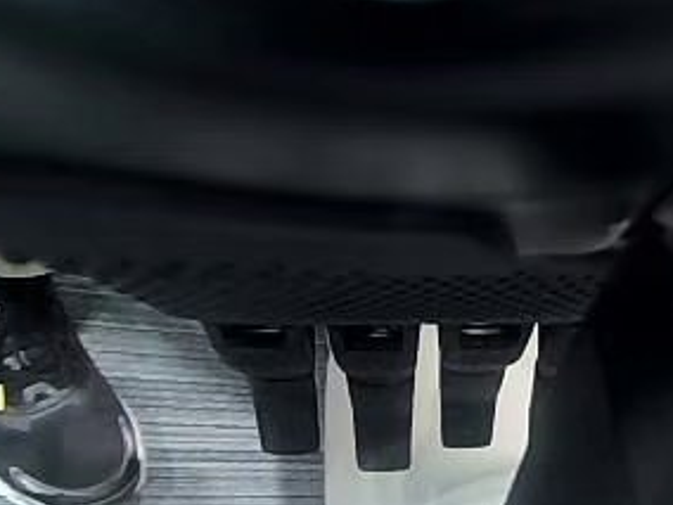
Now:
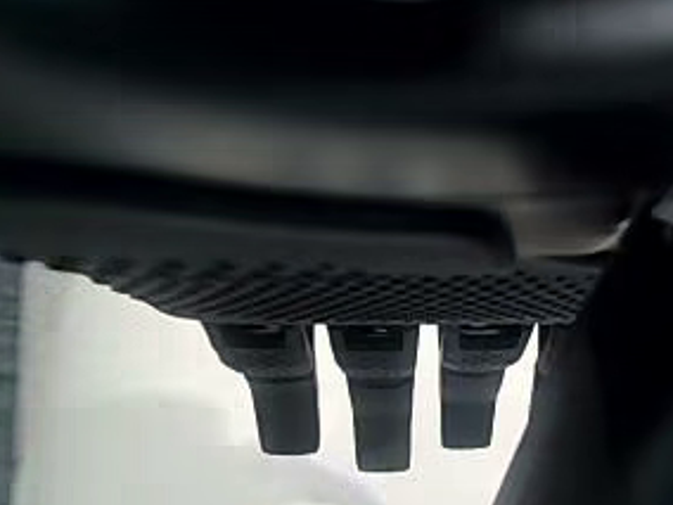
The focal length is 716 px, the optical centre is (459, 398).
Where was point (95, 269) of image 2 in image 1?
on the gripper
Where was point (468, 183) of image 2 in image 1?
on the gripper
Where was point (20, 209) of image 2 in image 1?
on the gripper
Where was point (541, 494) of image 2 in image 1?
on the gripper
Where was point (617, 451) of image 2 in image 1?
on the gripper
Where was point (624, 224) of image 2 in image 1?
on the gripper
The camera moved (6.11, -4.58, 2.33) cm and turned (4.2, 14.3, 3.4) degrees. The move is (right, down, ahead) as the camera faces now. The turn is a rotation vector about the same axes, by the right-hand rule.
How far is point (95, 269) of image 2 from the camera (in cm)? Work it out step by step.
Match in image 1: it moves with the camera, so can't triangulate
Depth ≈ 7.4 cm
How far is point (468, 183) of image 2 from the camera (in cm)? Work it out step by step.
Match in image 1: it moves with the camera, so can't triangulate
Depth ≈ 6.4 cm
